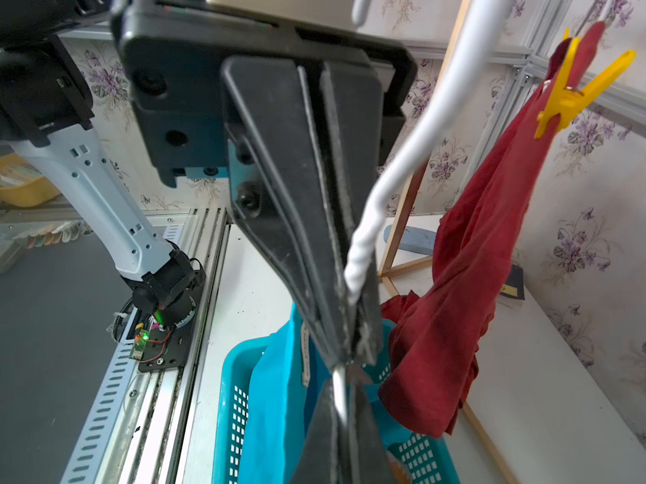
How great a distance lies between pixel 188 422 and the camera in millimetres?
431

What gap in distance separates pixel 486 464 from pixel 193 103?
1.782ft

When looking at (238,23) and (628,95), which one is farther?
(628,95)

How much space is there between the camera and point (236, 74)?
0.237ft

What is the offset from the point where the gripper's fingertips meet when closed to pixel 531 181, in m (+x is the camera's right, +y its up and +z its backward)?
(0.120, 0.085, -0.062)

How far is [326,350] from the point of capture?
8.1cm

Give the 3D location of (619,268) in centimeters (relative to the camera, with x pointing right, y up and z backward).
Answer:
(54.0, -4.6, -45.6)

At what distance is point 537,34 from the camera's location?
0.55 m

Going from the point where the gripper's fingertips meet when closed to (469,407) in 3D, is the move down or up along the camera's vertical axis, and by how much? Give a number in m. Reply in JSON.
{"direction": "down", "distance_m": 0.207}

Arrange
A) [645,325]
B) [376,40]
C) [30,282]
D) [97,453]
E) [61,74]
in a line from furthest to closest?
[30,282] > [645,325] > [97,453] > [61,74] > [376,40]

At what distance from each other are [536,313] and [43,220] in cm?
117.3

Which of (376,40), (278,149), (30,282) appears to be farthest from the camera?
(30,282)

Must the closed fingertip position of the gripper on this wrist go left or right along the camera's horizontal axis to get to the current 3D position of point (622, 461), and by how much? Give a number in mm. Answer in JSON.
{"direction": "right", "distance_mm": 462}

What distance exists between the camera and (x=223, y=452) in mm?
311

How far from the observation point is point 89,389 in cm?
45.2

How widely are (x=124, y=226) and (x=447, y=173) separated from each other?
2.531 ft

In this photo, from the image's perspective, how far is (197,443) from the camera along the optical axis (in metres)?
0.41

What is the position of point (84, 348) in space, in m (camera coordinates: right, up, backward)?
(-0.406, -0.169, -0.495)

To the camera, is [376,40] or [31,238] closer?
[376,40]

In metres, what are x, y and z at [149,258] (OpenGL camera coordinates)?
(-0.252, -0.022, -0.416)

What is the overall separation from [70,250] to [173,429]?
0.47 metres

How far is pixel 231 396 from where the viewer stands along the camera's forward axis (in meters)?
0.35

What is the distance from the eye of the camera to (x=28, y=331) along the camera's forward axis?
0.51 metres

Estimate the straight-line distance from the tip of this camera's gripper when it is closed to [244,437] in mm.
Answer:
320

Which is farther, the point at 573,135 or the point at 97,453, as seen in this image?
the point at 573,135

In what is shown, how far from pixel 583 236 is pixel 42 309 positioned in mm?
1054

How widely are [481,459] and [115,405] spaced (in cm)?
56.0
